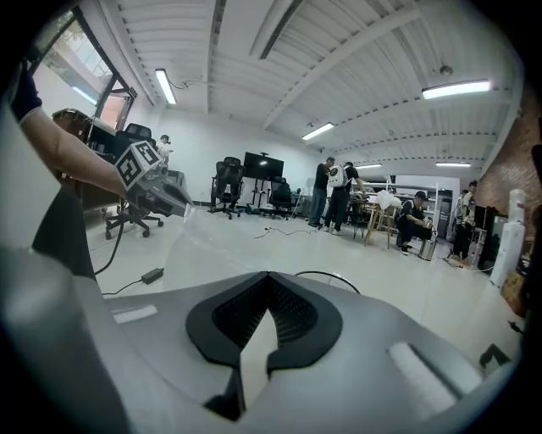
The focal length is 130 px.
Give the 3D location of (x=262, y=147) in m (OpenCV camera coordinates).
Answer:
(-0.252, -2.129, 3.982)

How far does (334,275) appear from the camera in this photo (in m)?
0.399

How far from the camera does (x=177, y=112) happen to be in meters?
2.752

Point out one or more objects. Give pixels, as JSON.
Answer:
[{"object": "trash bag", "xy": [190, 246]}]

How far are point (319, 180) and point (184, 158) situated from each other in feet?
12.238

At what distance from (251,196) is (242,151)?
4.777 feet

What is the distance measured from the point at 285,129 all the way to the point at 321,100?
176.2 centimetres

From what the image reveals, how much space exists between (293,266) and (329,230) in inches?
75.77

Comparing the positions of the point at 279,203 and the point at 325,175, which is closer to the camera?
the point at 325,175

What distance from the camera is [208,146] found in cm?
333.6

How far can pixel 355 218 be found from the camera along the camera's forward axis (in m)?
4.110

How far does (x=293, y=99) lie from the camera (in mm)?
2494

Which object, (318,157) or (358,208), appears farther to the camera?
(318,157)

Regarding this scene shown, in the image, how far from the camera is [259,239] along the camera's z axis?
1.494 metres

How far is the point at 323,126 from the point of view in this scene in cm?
277.3

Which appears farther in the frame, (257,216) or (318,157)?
(318,157)

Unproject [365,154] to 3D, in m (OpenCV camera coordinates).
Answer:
(3.958, -2.372, 4.302)

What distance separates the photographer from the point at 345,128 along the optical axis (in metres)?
3.079
